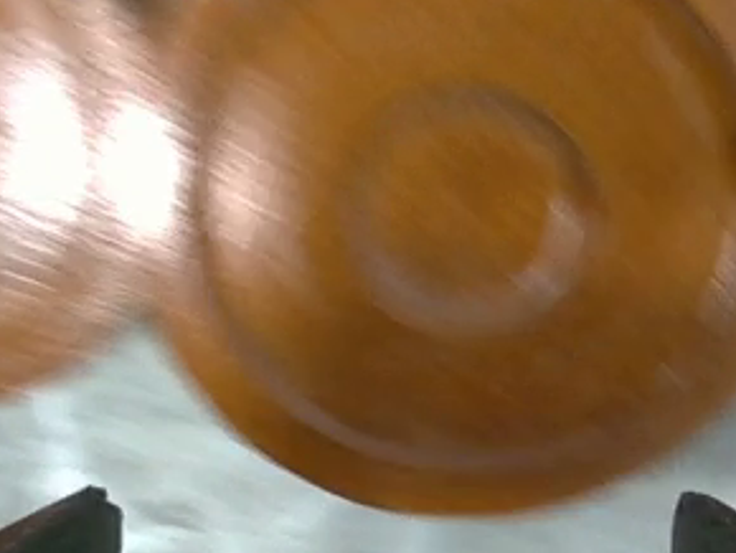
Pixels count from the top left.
Give me the depth of the point at 407,333. Use cm. -> 17.6
Compute the depth of the point at 638,323 in camera coordinates. Use cm. -> 16.4
From the camera, how far is the point at 475,490 (cm)? -> 18.0
How far does the camera sit from the point at 442,77 (cm)? -> 16.0
When you look at this photo, can you tell me which of the two, the point at 524,59 or the point at 52,511, is positioned farther away from the camera that took it? -> point at 524,59
